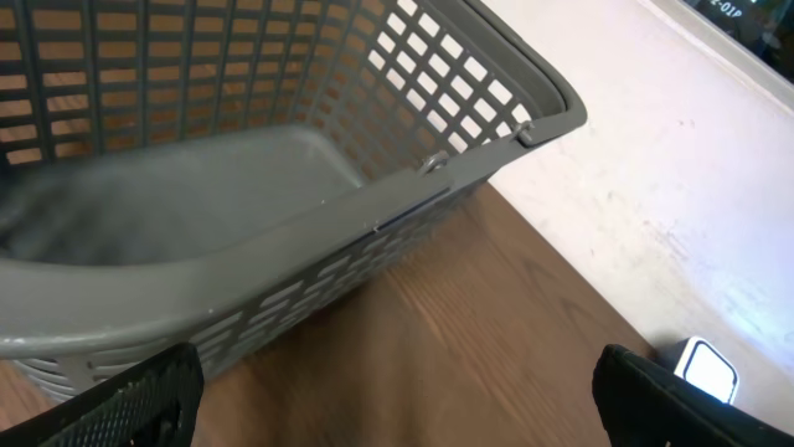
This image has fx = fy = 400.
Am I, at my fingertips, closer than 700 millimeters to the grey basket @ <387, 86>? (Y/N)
Y
